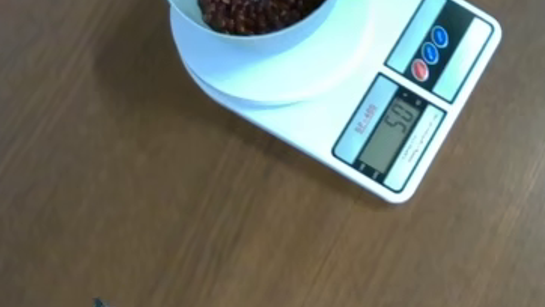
Which of these is closer to the viewer: the spot at (491,53) or the spot at (92,133)? Reply in plain English.
Answer:
It's the spot at (491,53).
So how far away from us is the spot at (185,121) in this picture? Roughly is fine. Reply in plain English.
Answer:
The spot at (185,121) sits about 38 centimeters away.
Tell me the distance from the viewpoint to the spot at (264,238). Roughly is fine. Reply in plain English.
Answer:
Its depth is about 35 centimeters.
Q: distance between the spot at (68,253) and the spot at (491,53)? Roughly is fine. Reply in plain English.
Answer:
Best guess: 34 centimeters.
How far does the spot at (68,253) lie from the point of view of this shot? Roughly is fine. Reply in plain English.
Answer:
Maybe 38 centimeters.
how far away is the spot at (333,295) from the camera in this shot
Roughly is fine. Reply in plain English.
Answer:
Somewhere near 33 centimeters.
